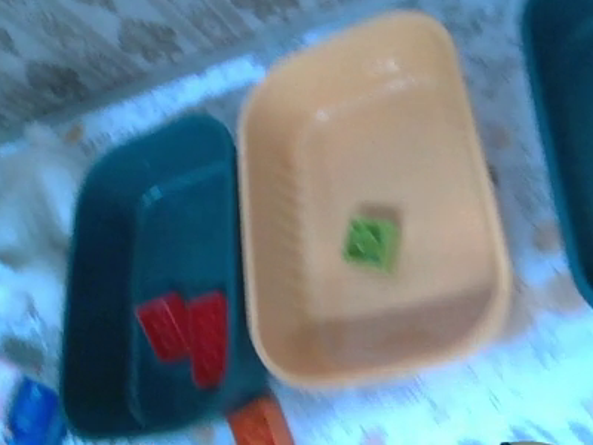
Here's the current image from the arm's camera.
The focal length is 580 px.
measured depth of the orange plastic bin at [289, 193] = 45.0 cm
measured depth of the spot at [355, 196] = 43.5 cm
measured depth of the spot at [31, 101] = 71.4 cm
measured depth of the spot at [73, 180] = 55.1 cm
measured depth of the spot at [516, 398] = 33.4 cm
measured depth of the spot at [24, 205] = 50.7 cm
